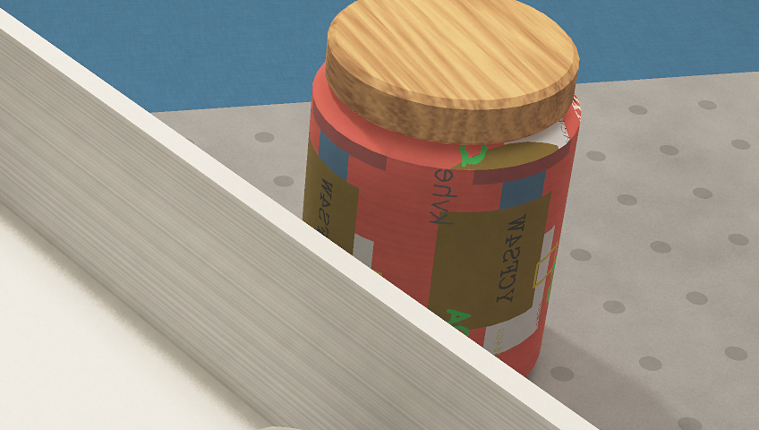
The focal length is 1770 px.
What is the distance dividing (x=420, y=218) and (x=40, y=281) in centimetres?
15.1

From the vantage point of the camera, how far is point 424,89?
501mm

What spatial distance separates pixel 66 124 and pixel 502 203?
154 millimetres

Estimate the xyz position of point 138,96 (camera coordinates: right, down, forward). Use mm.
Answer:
(-290, -143, 2126)

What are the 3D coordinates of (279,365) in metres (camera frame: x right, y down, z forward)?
(-0.030, 0.045, 0.530)

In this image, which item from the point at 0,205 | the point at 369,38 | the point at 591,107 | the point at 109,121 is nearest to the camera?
the point at 369,38

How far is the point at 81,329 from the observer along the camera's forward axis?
57.5 cm

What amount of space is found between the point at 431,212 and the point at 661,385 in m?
0.12

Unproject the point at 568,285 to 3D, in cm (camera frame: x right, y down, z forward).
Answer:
(6.7, 2.5, 62.5)

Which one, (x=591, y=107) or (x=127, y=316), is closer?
(x=127, y=316)

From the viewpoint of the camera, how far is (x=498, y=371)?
46.0 centimetres

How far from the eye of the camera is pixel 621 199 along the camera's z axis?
2.218 ft

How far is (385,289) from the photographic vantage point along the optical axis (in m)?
0.48

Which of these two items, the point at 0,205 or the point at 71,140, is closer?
the point at 71,140

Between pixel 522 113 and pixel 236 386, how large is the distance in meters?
0.13

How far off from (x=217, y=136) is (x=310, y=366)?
0.626ft

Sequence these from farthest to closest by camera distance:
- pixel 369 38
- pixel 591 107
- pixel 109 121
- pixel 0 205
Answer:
pixel 591 107 > pixel 0 205 > pixel 109 121 > pixel 369 38

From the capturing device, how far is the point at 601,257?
64.2cm

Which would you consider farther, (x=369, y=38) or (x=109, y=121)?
(x=109, y=121)

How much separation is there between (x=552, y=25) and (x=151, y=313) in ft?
0.52

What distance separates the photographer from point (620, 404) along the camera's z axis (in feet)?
1.88

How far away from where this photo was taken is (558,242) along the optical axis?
55.3 cm

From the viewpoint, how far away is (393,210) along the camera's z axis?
515 millimetres
